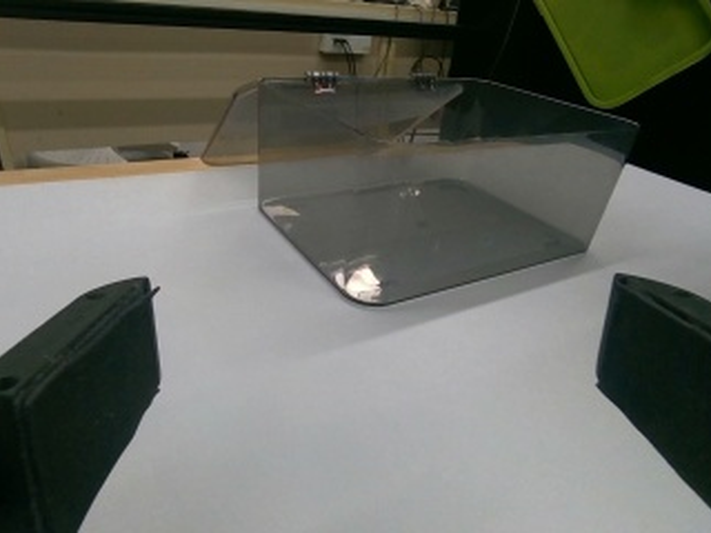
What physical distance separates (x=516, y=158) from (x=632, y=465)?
166 millimetres

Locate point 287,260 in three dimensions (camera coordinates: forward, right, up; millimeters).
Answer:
(320, -46, 4)

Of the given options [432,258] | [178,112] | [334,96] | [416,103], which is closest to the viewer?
[432,258]

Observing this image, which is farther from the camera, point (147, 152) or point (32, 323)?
point (147, 152)

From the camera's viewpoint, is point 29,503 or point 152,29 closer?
point 29,503

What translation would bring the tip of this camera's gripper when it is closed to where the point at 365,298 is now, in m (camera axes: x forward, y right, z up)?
(0.169, 0.003, -0.011)

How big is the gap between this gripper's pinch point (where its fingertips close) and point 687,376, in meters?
0.062

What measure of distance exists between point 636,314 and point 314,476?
0.134m

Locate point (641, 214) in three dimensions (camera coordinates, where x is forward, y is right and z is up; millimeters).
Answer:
(474, 271, 50)

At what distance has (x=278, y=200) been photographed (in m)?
0.342

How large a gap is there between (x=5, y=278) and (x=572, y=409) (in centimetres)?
30.9

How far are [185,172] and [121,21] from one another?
0.719 m

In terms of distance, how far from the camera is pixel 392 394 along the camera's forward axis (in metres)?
0.226

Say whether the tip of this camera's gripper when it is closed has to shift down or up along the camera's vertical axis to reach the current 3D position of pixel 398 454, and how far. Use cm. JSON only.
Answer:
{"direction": "down", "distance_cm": 6.9}

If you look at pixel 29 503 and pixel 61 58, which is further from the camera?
pixel 61 58

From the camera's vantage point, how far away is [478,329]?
27.9cm

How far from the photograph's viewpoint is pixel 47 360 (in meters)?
0.061

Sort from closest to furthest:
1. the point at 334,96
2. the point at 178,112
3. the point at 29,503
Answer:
the point at 29,503 < the point at 334,96 < the point at 178,112

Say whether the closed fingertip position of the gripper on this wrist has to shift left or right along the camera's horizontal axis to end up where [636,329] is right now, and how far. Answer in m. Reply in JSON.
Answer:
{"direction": "right", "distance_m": 0.048}

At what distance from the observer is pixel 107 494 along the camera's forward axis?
0.164m

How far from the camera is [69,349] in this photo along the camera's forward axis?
6.5 cm

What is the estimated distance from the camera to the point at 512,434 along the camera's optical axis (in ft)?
0.701

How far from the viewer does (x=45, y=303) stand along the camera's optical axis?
250mm

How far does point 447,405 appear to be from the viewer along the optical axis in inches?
8.80

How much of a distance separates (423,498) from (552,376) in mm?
107

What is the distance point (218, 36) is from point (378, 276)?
1309 mm

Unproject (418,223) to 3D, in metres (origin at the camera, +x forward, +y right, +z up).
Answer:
(0.268, 0.034, 0.024)
